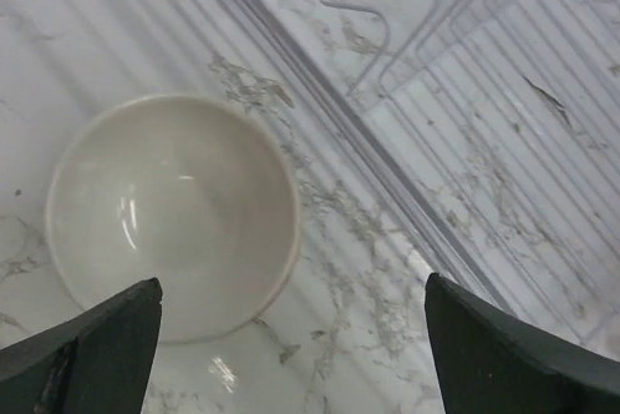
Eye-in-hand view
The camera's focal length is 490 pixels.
In terms of the image's left and right, which way does the bowl at pixel (174, 190) go to reach the dish rack at pixel (496, 69)?
right

Would the bowl at pixel (174, 190) be narrow enough to fit between fingers spread 20 cm apart? Reply YES or NO.
YES

With the bowl at pixel (174, 190) as the reference, is the dish rack at pixel (496, 69) down or up on screen?
up

